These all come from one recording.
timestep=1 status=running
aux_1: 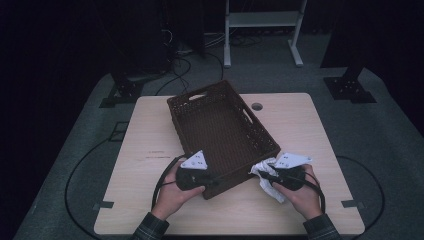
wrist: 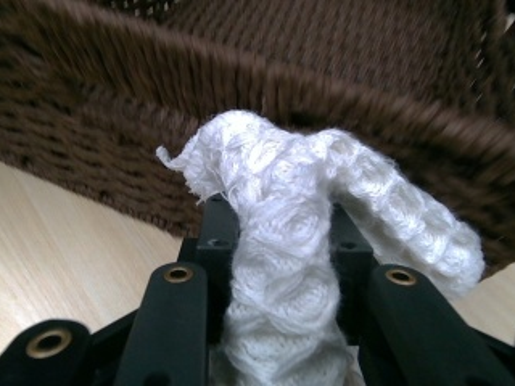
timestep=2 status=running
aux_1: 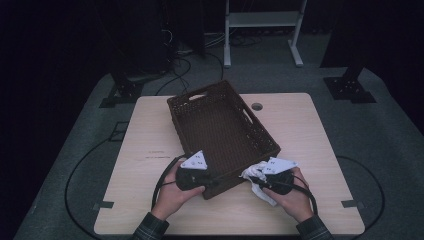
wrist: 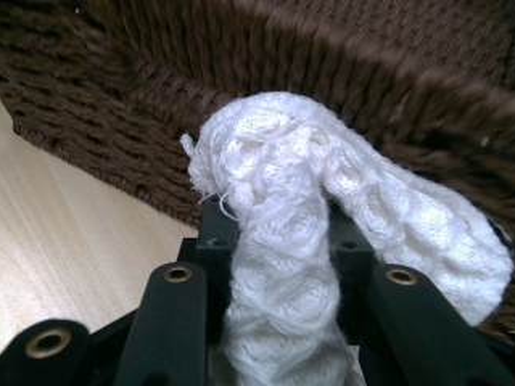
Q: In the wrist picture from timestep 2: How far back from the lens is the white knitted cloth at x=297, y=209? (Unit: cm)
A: 7.6
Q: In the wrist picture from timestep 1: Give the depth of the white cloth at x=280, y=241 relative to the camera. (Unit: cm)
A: 7.1
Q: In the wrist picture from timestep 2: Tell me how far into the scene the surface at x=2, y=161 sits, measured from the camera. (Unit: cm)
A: 18.0
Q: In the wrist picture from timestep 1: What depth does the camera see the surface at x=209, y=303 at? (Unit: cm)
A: 7.5
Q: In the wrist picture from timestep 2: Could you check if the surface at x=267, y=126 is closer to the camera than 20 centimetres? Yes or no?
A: yes
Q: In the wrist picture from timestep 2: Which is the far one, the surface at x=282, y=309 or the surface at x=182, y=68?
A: surface at x=182, y=68
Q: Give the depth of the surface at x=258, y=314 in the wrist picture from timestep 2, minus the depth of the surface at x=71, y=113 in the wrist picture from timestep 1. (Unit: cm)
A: -7.3
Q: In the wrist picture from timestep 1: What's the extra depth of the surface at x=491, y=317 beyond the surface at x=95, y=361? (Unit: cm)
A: 12.6
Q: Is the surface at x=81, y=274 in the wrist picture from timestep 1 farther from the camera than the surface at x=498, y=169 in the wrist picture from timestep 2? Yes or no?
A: yes
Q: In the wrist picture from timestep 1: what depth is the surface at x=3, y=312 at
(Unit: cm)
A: 15.7
